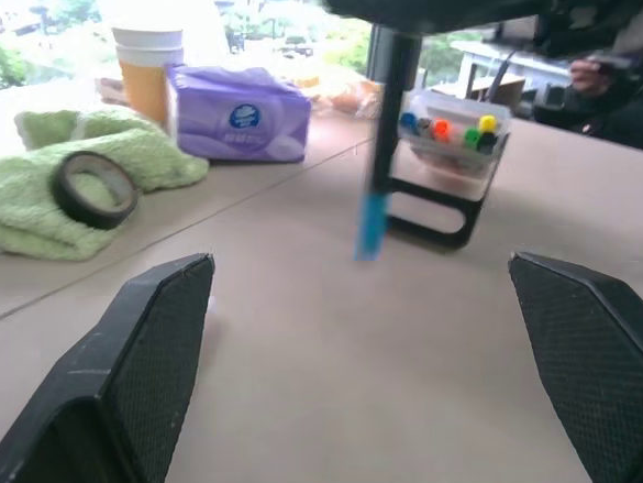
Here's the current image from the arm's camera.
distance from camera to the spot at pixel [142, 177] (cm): 31.5
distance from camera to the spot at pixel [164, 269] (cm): 8.6
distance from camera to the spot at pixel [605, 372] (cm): 6.8
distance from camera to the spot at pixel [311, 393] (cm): 19.1
